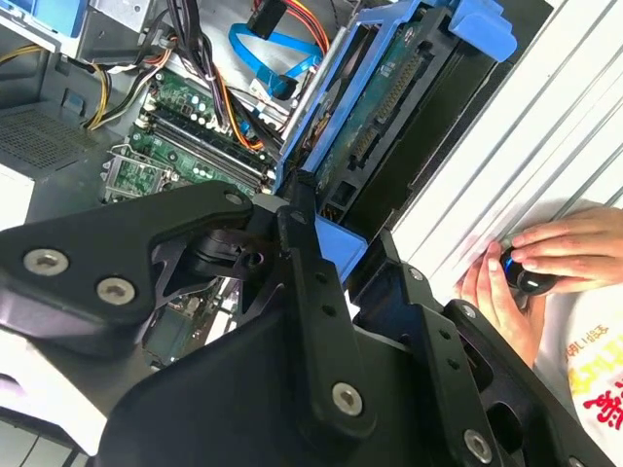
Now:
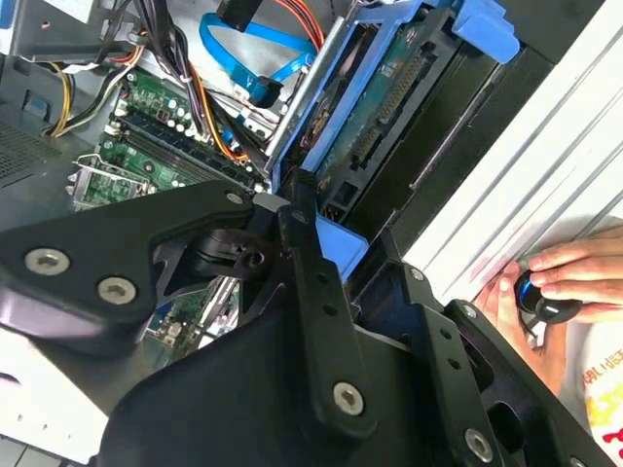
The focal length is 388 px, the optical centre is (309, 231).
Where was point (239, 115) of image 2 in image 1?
[255, 109]
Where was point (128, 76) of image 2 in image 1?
[156, 76]
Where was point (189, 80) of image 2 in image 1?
[213, 78]
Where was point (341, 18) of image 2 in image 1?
[343, 28]
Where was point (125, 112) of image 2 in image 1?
[153, 107]
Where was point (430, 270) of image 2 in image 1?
[424, 249]
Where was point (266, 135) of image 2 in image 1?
[277, 128]
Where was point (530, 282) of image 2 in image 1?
[511, 258]
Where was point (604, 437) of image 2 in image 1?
[585, 404]
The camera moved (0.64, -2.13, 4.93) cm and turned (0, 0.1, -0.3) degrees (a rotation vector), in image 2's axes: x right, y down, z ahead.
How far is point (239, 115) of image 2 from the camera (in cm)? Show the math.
Same point in image 1: (255, 109)
Lens distortion: small
With the camera's turn undone = (255, 109) rotated by (0, -0.1, 0.3) degrees = (255, 109)
Shift in x = 255 - 239 = 16 px
Pixels from centre = 255 - 309 = -54 px
Depth = (focal length × move right - pixels from centre × move ahead) / shift = (388 × 0.64 - (-54) × 4.93) / 16 = (248.32 - (-266.22)) / 16 = 514.54 / 16 = 32.2 cm
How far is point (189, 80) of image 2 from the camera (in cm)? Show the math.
Same point in image 1: (213, 78)
Lens distortion: small
With the camera's turn undone = (213, 78) rotated by (0, -0.1, 0.3) degrees = (213, 77)
Shift in x = 213 - 189 = 24 px
Pixels from centre = 213 - 309 = -96 px
Depth = (focal length × move right - pixels from centre × move ahead) / shift = (388 × 0.64 - (-96) × 4.93) / 24 = (248.32 - (-473.28)) / 24 = 721.6 / 24 = 30.1 cm
